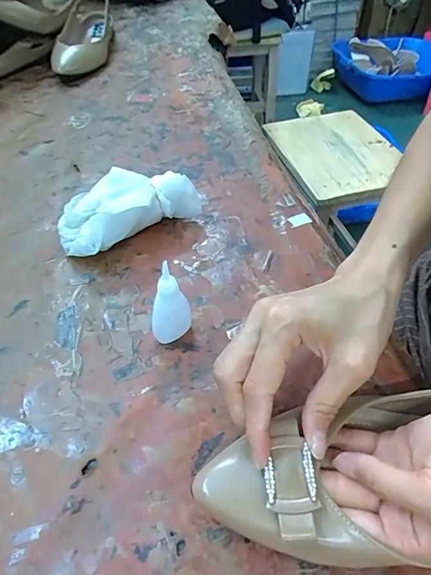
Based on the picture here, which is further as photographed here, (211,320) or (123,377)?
(211,320)

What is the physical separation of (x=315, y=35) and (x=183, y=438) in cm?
223.4

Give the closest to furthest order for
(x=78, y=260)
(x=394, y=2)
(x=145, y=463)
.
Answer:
1. (x=145, y=463)
2. (x=78, y=260)
3. (x=394, y=2)

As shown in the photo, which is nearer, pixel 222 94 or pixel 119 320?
pixel 119 320

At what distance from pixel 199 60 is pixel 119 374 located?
64.7 centimetres

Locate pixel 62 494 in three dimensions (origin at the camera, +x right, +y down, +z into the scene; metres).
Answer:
(-0.098, 0.133, 0.262)

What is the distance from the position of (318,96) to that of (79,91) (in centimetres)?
175.3

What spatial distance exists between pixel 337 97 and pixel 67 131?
190.1cm

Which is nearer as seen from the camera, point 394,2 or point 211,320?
point 211,320

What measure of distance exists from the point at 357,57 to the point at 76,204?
2.162 metres

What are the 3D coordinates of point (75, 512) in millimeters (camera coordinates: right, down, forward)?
(-88, 141, 255)

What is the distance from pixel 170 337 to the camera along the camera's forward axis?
33.6 centimetres

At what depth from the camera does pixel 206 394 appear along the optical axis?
30.6 cm

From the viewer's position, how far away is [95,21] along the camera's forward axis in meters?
0.826

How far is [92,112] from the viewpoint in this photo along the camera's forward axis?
62.9cm

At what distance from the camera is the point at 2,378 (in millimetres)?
322

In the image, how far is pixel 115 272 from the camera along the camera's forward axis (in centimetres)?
39.2

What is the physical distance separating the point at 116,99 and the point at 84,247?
0.391m

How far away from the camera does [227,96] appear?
0.628 m

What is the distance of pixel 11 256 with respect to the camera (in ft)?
1.361

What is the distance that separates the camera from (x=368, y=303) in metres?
0.239

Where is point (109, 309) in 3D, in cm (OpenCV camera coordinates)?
(-9.4, 1.9, 36.3)

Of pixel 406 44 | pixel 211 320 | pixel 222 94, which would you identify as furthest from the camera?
pixel 406 44
